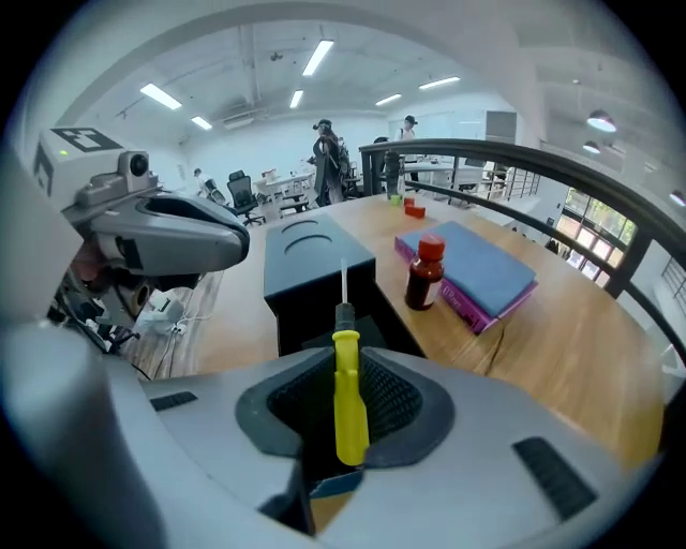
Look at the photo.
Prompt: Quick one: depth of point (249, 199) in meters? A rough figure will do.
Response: 2.8 m

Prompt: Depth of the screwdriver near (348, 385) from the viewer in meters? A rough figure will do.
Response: 0.1 m

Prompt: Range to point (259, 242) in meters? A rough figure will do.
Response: 0.5 m

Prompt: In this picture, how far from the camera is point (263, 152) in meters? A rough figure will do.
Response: 3.9 m

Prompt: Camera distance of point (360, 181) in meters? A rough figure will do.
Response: 2.2 m

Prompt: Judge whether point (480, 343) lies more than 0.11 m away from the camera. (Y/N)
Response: Y

